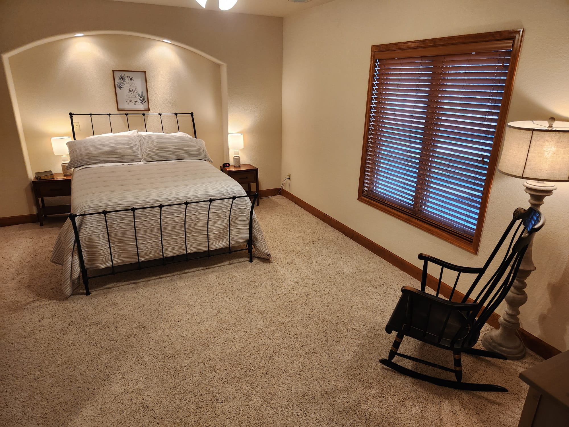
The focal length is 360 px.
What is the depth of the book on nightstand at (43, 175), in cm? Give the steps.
Edge pixels: (34, 176), (53, 174)
True size: about 22.3 cm
Apparent size = sqrt((53 - 34)^2 + (176 - 174)^2) = 19 px
Distance from the camera = focal length * true size / apparent size = 360 * 22.3 / 19 = 422.5 cm
